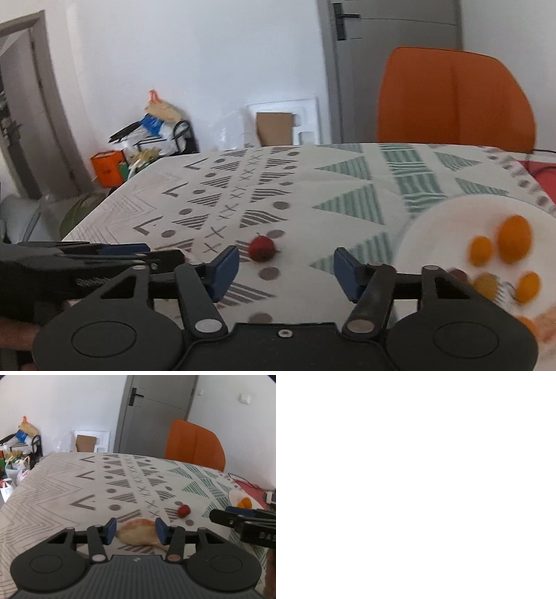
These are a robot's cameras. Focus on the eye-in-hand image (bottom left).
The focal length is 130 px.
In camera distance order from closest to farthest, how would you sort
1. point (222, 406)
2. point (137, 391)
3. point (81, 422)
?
point (222, 406)
point (137, 391)
point (81, 422)

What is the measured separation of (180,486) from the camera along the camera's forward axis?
0.976 ft

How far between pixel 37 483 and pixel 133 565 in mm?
259

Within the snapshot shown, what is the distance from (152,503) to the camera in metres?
0.224

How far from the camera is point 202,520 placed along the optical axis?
21.7 cm

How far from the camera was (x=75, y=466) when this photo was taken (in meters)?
0.280

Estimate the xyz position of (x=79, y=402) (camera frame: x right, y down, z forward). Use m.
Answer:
(-0.642, -0.986, 1.082)

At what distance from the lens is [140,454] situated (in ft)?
5.328

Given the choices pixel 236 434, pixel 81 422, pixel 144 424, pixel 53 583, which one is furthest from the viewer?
pixel 144 424

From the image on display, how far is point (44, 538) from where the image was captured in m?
0.128

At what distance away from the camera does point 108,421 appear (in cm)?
130.6

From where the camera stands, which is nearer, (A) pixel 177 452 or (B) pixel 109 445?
(A) pixel 177 452

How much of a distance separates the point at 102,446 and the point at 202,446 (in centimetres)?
115.0

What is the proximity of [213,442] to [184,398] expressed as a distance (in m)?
1.035

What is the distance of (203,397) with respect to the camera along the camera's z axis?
41.83 inches

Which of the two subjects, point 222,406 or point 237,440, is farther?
point 222,406

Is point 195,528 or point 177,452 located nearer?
point 195,528

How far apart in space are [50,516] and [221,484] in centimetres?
47.9

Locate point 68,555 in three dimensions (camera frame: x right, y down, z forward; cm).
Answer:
(-3.7, 3.5, 5.6)

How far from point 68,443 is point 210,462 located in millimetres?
1342

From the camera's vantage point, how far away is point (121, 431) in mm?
1404

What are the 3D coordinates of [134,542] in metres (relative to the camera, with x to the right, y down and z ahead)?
(-0.003, 0.066, 0.155)

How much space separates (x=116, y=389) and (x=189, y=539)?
5.078 feet
